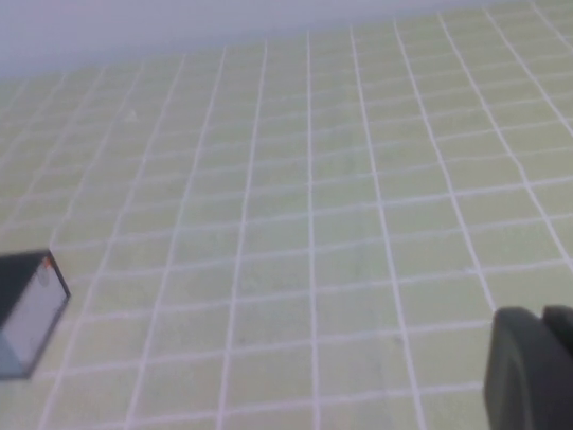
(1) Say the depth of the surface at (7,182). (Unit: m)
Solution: That's 0.570 m.
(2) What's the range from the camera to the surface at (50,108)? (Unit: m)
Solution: 0.705 m, roughly.
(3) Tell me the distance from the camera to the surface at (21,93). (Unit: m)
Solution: Around 0.765 m.
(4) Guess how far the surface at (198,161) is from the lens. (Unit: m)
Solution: 0.535 m, roughly.
